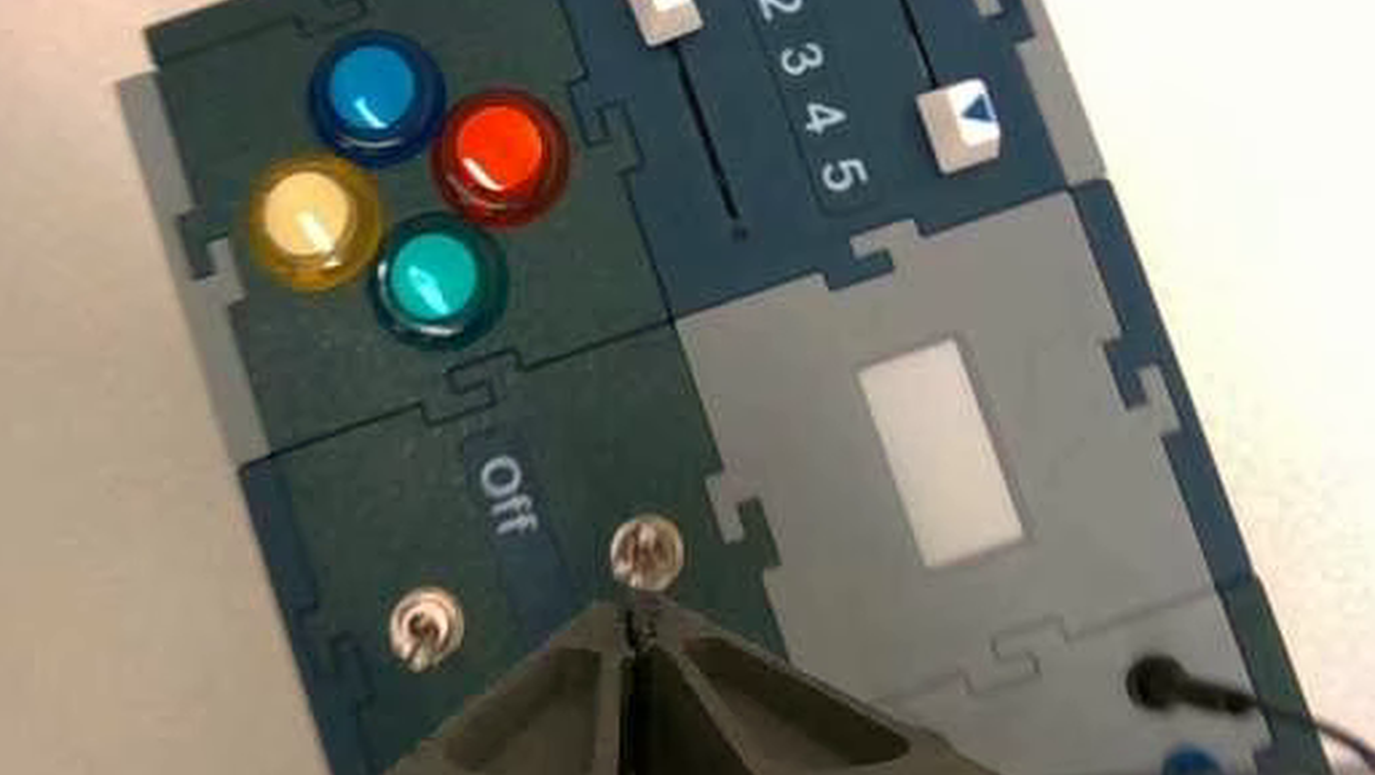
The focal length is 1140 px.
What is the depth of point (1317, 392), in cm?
34.9
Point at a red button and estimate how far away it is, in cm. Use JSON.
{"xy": [499, 148], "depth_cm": 26.4}
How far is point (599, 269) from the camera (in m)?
0.270
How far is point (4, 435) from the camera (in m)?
0.360
